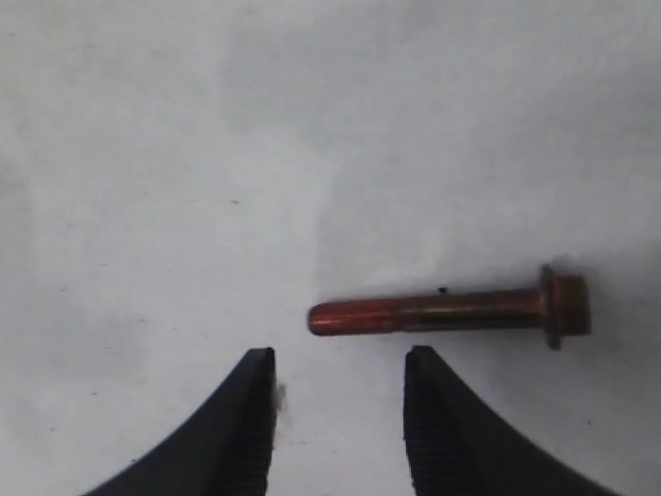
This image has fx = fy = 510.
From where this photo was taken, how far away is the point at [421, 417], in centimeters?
Approximately 8.5 cm

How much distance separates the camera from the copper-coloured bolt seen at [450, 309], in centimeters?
Approximately 12.9 cm

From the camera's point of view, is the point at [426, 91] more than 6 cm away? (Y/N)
Y

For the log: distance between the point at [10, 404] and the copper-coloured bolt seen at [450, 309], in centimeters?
Approximately 19.1 cm

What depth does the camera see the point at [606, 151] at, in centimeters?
Approximately 11.4 cm

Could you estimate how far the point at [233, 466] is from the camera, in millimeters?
Approximately 69 mm

